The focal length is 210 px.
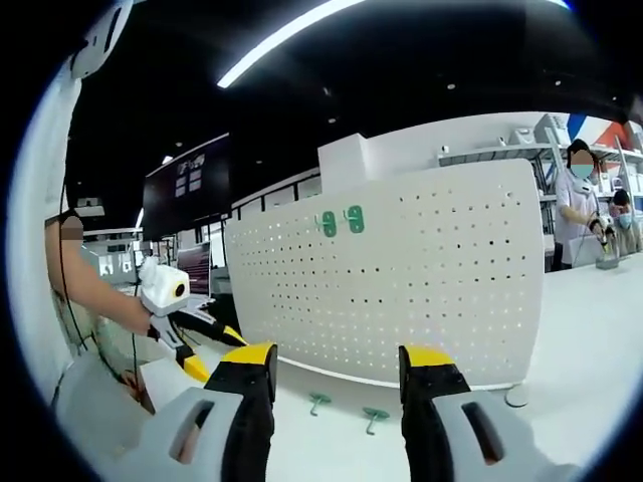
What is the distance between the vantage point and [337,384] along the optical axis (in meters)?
0.365

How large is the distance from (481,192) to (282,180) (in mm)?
4356

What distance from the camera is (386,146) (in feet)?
9.038

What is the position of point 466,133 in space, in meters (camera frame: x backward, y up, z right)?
(-2.096, 1.496, 1.744)

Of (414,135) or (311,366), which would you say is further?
(414,135)

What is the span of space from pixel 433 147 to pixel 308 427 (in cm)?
300.7

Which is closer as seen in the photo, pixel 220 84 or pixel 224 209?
pixel 224 209

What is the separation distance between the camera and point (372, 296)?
0.342m

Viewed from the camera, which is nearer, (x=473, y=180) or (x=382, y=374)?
(x=473, y=180)

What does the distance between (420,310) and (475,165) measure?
235 mm

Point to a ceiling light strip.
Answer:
(288,32)

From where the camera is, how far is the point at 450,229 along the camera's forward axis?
269 mm

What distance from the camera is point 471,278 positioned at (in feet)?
0.842

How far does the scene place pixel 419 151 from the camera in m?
2.499

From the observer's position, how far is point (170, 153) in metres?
2.151

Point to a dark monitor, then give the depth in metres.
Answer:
[186,186], 0.703 metres

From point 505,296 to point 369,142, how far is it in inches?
123.68

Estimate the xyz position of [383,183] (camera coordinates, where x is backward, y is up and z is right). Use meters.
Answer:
(-0.316, 0.100, 0.078)

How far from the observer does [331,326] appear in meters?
0.390
